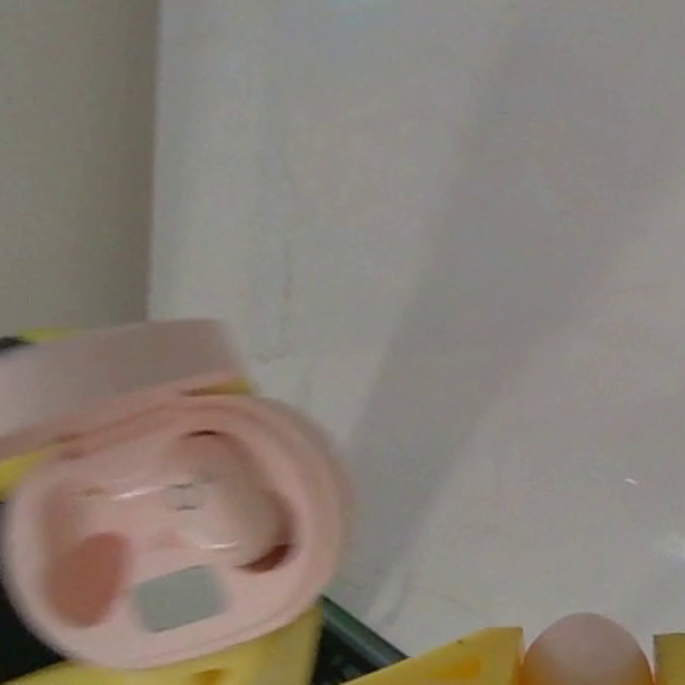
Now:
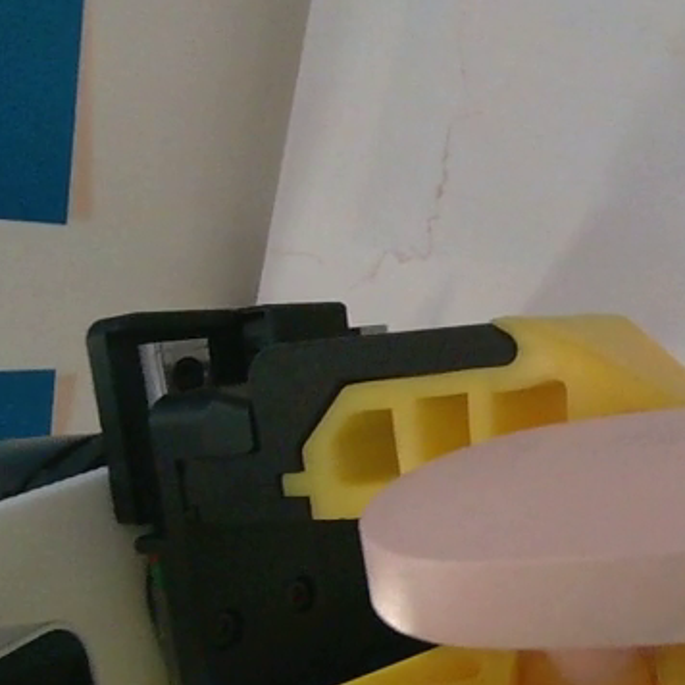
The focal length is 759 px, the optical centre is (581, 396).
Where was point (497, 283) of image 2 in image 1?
[346, 369]
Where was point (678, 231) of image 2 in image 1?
[485, 294]
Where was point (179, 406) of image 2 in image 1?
out of view
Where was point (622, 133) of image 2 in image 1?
[427, 215]
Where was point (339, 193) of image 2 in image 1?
[202, 309]
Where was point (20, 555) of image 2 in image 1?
out of view
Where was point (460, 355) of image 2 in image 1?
moved
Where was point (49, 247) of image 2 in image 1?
out of view
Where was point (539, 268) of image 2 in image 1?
[379, 348]
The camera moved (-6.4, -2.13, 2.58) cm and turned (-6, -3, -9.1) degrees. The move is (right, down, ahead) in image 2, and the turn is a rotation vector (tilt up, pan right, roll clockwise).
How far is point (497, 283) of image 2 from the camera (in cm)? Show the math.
Match in image 1: (346, 369)
Lens distortion: small
With the camera's turn undone = (346, 369) rotated by (6, 3, 9.1) degrees = (400, 256)
Shift in x = 400 - 497 = -97 px
Pixels from centre = 400 - 581 = -181 px
Depth = (focal length * move right - pixels from centre * move ahead) / shift = (759 * (-6.4) - (-181) * 2.58) / (-97) = (-4857.6 - (-466.98)) / (-97) = -4390.62 / (-97) = 45.3 cm
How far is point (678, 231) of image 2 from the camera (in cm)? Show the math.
Match in image 1: (485, 294)
Lens distortion: small
With the camera's turn undone = (485, 294) rotated by (6, 3, 9.1) degrees = (547, 202)
Shift in x = 547 - 678 = -131 px
Pixels from centre = 547 - 581 = -34 px
Depth = (focal length * move right - pixels from centre * move ahead) / shift = (759 * (-6.4) - (-34) * 2.58) / (-131) = (-4857.6 - (-87.72)) / (-131) = -4769.88 / (-131) = 36.4 cm
